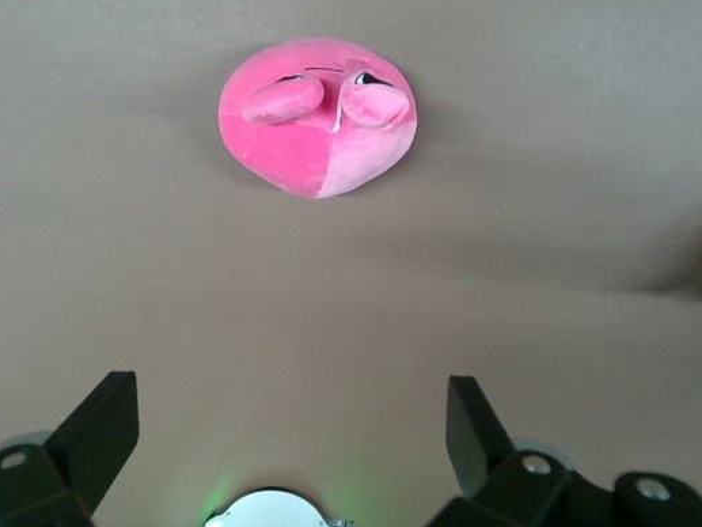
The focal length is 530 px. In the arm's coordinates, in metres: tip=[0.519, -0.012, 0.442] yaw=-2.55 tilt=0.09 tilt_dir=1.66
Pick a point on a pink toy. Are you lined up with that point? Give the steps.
Pink toy: at (317, 114)
Where the gripper would land: (333, 198)
Offset right in the picture ~ -0.007 m
Offset up in the picture ~ 0.092 m
Picture right, in the arm's axes = (cos(yaw), sin(yaw)) = (cos(-2.55), sin(-2.55)) = (-0.830, -0.558)
Picture up, in the arm's axes = (-sin(yaw), cos(yaw)) = (0.558, -0.830)
Move = offset right * picture right + offset up * picture up = -0.007 * (-0.830, -0.558) + 0.092 * (0.558, -0.830) = (0.057, -0.072) m
New position = tip + move = (0.519, -0.012) + (0.057, -0.072) = (0.576, -0.084) m
Distance to move = sqrt(0.057**2 + (-0.072)**2) = 0.092 m
Lined up (within 0.02 m)? 0.092 >= 0.02, so no
